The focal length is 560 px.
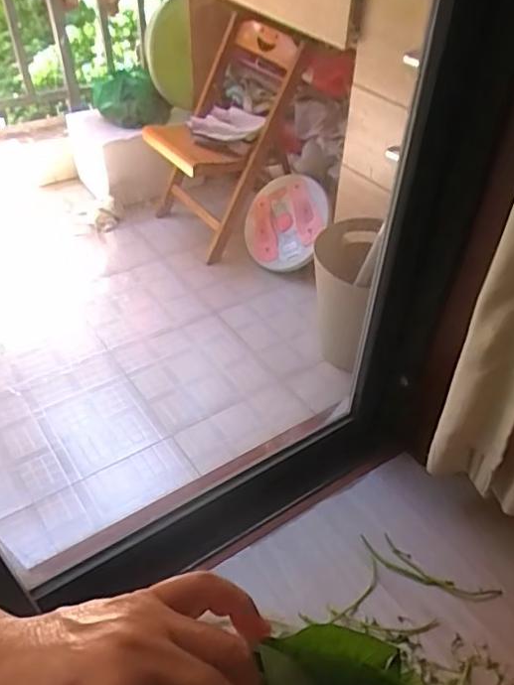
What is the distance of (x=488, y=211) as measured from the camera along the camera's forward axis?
84.8cm

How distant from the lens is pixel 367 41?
1318 mm

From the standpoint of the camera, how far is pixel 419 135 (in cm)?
75.3

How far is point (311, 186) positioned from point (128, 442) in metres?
0.925

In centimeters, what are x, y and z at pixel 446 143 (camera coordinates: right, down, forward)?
(25.6, -26.7, 76.5)

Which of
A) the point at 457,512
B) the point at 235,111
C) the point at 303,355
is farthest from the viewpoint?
the point at 235,111

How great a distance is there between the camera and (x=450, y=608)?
0.856m

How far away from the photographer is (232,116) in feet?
5.662

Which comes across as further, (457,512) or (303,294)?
(303,294)

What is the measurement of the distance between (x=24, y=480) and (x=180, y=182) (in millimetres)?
1045

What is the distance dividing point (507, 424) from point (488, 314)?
17.3cm

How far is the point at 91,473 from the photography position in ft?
3.715

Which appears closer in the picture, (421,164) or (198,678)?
(198,678)

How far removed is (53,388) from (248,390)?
0.451 metres

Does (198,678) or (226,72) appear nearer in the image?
(198,678)

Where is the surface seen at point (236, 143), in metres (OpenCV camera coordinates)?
(-0.057, -0.550, 1.594)

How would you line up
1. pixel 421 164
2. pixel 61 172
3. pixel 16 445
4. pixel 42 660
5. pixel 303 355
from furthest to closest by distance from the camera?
pixel 61 172, pixel 303 355, pixel 16 445, pixel 421 164, pixel 42 660

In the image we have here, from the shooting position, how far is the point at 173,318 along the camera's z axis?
1478 millimetres

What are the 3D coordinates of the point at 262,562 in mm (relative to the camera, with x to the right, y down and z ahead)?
(10, 373, 918)

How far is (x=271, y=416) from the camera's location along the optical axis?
1.201 meters

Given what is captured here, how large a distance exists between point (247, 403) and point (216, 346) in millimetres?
216

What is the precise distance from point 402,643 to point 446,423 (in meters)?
0.348

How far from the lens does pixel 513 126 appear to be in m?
0.760
